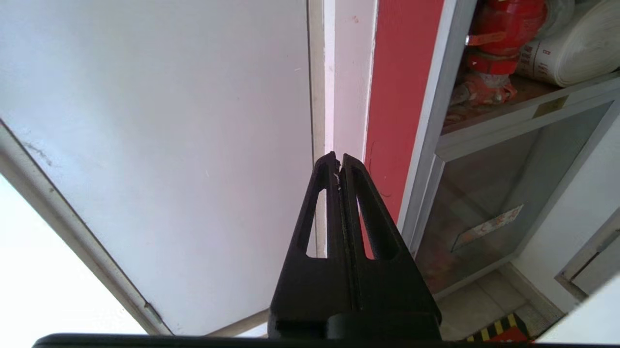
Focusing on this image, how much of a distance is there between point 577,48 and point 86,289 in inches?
47.01

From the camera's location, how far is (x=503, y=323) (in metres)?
1.242

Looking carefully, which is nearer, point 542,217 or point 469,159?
point 469,159

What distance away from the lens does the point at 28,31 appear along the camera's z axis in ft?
1.389

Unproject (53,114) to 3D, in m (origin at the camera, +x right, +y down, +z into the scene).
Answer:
(-0.405, -0.095, 0.492)

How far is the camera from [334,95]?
2.143 feet

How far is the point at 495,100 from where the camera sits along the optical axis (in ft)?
2.151

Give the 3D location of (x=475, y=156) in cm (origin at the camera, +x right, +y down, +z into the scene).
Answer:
(35.9, -4.1, 67.3)

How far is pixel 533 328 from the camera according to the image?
4.048ft

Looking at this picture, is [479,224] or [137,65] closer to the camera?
[137,65]

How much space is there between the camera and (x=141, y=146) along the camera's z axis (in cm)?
58.0

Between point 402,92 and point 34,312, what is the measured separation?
0.887m

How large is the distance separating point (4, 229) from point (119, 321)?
0.382 metres

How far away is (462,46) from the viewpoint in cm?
46.8

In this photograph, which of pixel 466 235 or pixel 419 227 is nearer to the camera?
pixel 419 227

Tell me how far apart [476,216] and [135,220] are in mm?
861

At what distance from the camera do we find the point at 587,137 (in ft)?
2.833

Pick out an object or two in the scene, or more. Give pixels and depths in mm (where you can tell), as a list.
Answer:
- label (486, 227): 947 mm
- smaller dark glass panel (513, 183)
